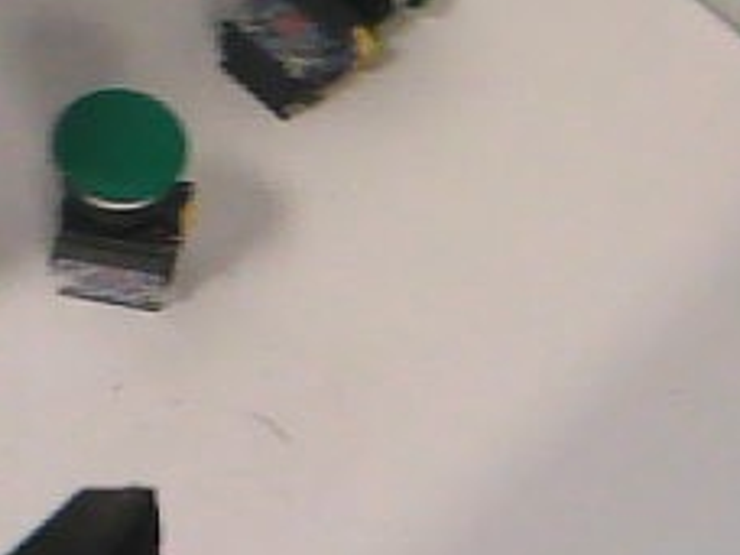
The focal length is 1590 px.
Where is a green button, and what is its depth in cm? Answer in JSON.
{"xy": [118, 144], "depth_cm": 46.1}
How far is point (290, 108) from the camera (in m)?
0.562
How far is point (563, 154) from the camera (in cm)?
58.6
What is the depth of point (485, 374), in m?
0.532
